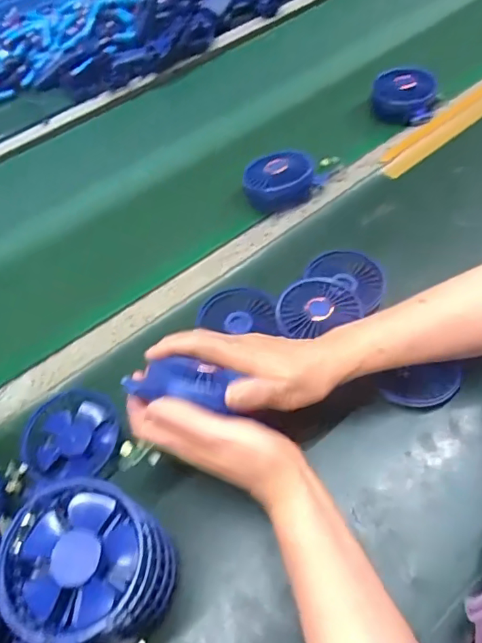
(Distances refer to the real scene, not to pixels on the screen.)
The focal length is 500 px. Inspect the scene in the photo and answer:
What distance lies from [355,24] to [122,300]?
75.4cm

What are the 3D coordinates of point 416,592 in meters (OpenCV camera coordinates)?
(0.134, 0.207, 0.380)

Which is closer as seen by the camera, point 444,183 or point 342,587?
point 342,587

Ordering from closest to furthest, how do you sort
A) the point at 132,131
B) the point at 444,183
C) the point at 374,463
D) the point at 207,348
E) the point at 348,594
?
the point at 348,594 → the point at 207,348 → the point at 374,463 → the point at 444,183 → the point at 132,131

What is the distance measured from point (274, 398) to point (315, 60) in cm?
85.2

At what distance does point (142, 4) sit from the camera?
2.838ft

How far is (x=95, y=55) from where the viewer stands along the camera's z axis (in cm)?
86.0

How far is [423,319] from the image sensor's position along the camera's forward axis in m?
0.417

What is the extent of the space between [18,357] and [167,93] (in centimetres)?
49.7

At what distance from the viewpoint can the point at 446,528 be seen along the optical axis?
40.7 centimetres

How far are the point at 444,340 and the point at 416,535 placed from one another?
0.162 m

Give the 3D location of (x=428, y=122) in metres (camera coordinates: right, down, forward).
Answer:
(0.265, -0.281, 0.701)

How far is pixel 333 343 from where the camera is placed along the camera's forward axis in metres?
0.409

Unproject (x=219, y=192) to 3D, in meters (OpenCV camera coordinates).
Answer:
(-0.032, -0.189, 0.728)

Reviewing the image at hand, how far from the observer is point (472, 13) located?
2.959ft

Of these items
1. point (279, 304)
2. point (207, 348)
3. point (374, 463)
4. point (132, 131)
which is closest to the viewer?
point (207, 348)

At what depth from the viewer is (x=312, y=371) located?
1.269 feet

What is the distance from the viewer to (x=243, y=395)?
0.364m

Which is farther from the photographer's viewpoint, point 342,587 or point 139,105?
point 139,105

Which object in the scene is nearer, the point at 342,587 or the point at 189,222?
the point at 342,587

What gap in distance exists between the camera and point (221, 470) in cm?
36.2

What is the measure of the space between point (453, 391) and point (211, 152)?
1.919 ft

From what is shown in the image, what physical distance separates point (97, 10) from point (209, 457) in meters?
0.869
